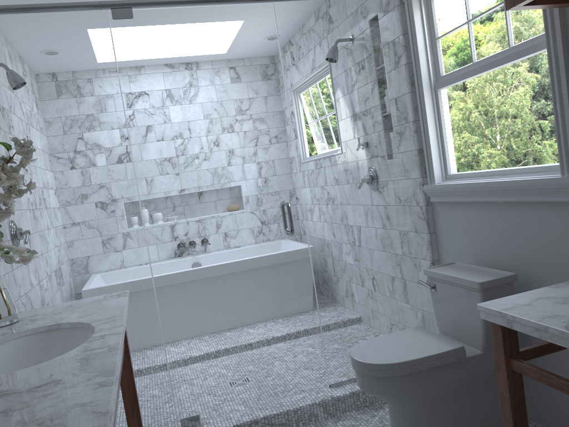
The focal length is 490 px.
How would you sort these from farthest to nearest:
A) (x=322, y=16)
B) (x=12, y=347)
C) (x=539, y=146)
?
(x=539, y=146) → (x=322, y=16) → (x=12, y=347)

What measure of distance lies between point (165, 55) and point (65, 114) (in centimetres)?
162

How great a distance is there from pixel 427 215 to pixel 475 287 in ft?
2.54

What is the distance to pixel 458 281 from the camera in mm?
2220

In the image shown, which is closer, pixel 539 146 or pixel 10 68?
pixel 10 68

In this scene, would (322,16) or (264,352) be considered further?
(322,16)

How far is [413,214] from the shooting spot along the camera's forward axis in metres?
5.46

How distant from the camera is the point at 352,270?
19.1ft

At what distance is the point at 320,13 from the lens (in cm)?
704

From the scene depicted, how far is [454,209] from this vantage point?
2.63 m

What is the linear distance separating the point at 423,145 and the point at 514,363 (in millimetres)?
1450

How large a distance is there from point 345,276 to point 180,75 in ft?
12.6

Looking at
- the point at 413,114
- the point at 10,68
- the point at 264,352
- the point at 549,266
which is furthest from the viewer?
the point at 10,68

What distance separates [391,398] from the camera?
6.87 ft

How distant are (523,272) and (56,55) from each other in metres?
6.61

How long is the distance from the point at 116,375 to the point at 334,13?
6.61 meters

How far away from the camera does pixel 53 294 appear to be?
5.36 meters

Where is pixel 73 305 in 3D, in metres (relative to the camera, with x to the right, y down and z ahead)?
(-0.91, 0.40, 2.13)

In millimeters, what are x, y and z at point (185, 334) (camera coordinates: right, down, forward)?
(-1076, 1325, 5377)

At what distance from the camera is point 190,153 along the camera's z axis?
6809 millimetres

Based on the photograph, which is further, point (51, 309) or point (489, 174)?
point (489, 174)

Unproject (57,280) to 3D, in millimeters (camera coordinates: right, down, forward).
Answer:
(-2577, 760, 5595)

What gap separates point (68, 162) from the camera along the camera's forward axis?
261 inches
